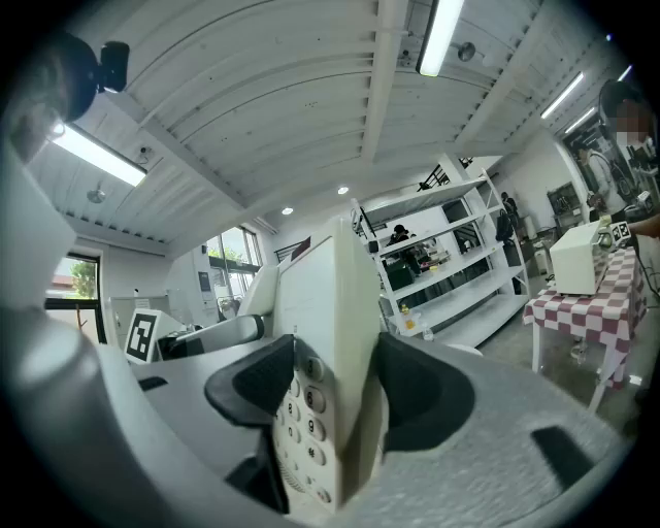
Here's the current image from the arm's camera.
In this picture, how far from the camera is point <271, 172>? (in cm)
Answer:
184.9 cm
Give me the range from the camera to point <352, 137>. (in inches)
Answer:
66.6 in
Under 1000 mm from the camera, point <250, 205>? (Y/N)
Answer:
N
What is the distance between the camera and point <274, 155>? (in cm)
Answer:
159.4 cm
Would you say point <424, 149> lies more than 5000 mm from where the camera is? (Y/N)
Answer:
N
